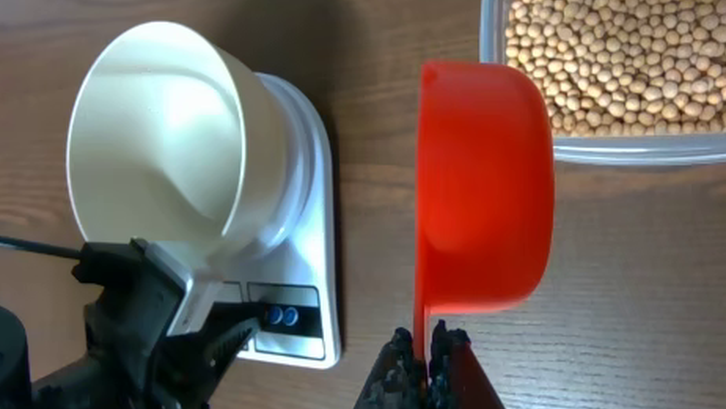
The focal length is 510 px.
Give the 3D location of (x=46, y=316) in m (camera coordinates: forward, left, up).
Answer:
(0.575, 0.335, -0.119)

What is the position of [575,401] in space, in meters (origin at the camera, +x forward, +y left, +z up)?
(0.295, -0.127, -0.118)

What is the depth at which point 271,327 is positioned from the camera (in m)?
0.394

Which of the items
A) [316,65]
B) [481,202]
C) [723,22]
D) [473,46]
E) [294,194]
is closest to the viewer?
[481,202]

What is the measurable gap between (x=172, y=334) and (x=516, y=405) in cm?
20.8

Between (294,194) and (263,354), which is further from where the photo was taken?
(263,354)

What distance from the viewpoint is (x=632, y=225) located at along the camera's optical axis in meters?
0.279

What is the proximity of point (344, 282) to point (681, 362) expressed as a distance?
0.221 m

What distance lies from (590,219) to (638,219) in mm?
27

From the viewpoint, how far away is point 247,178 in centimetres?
29.7

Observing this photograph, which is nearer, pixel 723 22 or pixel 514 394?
pixel 723 22

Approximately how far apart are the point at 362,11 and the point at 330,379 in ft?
0.896

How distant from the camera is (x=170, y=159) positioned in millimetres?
413

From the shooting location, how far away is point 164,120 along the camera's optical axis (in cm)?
40.4

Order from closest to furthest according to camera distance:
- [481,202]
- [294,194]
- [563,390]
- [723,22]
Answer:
[481,202]
[723,22]
[563,390]
[294,194]

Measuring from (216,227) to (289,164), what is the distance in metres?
0.082

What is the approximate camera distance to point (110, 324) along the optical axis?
299 mm

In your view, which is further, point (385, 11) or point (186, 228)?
point (186, 228)

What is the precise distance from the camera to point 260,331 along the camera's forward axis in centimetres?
40.0

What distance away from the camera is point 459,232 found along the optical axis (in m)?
0.089

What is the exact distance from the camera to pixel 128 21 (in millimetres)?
508

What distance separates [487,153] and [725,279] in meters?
0.242

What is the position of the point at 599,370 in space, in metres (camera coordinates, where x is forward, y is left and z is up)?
(0.288, -0.139, -0.097)
